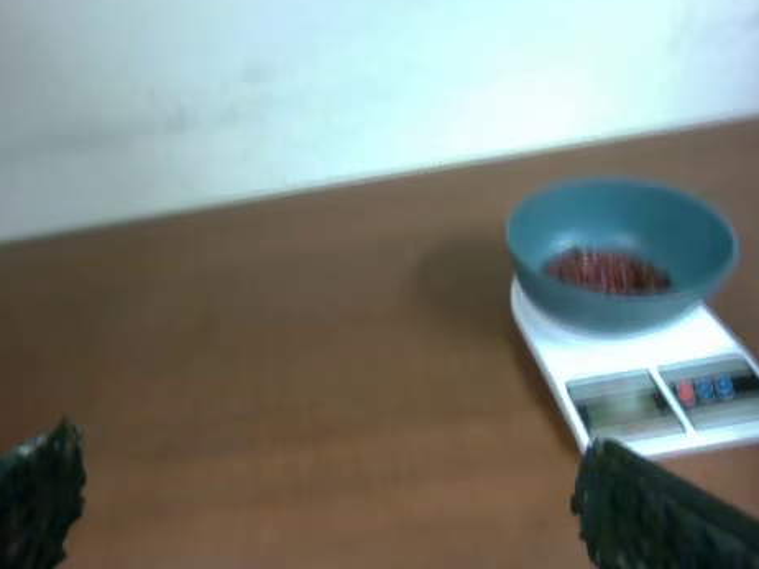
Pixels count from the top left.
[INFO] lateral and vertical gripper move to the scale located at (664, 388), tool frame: Right: 9.7 inches, then down: 7.2 inches.
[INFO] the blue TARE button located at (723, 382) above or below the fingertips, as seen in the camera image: Above.
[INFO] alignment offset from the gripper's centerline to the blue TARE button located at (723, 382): Right: 11.5 inches, then down: 7.0 inches.
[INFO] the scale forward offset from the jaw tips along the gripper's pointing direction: 10.0 inches.
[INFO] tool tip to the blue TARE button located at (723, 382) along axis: 10.0 inches.
